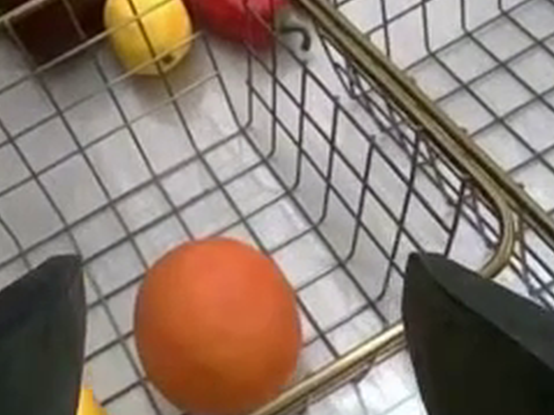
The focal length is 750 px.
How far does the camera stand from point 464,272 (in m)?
0.104

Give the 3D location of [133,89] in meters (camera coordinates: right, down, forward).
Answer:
(-0.090, -0.074, 0.467)

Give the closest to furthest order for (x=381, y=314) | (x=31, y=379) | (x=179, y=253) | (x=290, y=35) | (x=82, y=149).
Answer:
(x=31, y=379), (x=179, y=253), (x=381, y=314), (x=82, y=149), (x=290, y=35)

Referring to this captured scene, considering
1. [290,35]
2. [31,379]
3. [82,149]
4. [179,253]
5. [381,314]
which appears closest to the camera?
[31,379]

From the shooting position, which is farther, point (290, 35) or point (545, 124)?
point (290, 35)

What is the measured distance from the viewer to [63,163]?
1.454 feet

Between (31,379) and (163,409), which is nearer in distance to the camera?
(31,379)

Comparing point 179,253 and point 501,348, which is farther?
point 179,253

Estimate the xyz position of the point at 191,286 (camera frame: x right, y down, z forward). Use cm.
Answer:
(-3.6, 3.2, 31.7)

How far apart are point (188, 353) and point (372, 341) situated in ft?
0.330

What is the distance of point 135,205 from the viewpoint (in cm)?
42.3

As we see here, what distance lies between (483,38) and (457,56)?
0.019 metres

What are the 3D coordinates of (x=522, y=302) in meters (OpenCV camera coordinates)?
(0.028, 0.011, 0.094)

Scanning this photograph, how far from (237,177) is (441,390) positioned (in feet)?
1.082

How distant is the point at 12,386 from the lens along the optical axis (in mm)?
74

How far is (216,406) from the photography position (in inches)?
12.52

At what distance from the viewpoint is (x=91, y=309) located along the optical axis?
15.41 inches

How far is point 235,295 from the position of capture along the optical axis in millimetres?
316

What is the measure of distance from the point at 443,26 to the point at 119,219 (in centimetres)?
22.2

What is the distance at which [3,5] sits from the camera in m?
0.460

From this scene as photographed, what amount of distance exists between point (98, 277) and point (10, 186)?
0.295 ft

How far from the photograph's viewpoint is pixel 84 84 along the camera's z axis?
0.476m

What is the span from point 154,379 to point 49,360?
24.6cm
